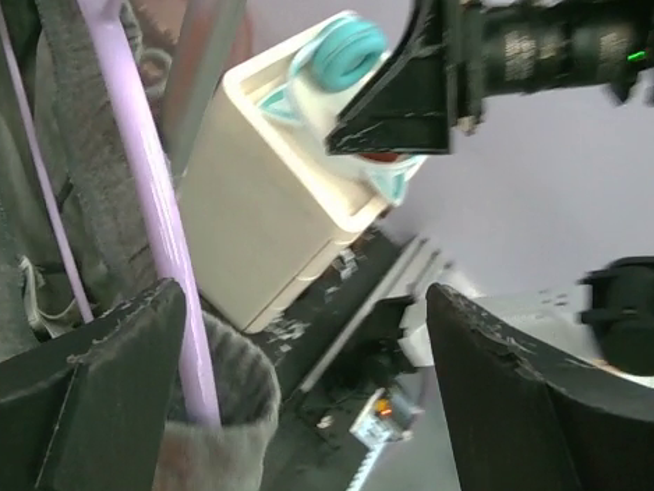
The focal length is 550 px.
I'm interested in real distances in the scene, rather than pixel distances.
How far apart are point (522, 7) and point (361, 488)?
556mm

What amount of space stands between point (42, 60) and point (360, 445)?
1.875ft

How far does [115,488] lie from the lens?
0.099 m

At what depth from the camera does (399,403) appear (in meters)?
0.747

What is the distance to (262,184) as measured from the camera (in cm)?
53.4

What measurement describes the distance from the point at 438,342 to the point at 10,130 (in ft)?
0.903

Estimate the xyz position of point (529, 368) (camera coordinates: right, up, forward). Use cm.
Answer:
(3.3, -2.0, 9.0)

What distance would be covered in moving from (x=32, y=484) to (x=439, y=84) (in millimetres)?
307

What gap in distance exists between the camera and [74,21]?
25.9cm

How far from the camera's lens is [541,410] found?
7.7 cm

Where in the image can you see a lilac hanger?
(134,138)

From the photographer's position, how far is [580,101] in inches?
28.37

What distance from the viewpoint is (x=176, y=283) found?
0.474ft

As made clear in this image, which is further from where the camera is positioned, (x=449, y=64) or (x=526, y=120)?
(x=526, y=120)

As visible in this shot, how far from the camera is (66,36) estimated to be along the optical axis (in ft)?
0.869

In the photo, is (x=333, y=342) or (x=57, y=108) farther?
(x=333, y=342)

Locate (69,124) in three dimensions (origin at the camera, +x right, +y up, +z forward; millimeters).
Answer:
(-130, 61, 267)

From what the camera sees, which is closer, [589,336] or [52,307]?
[52,307]
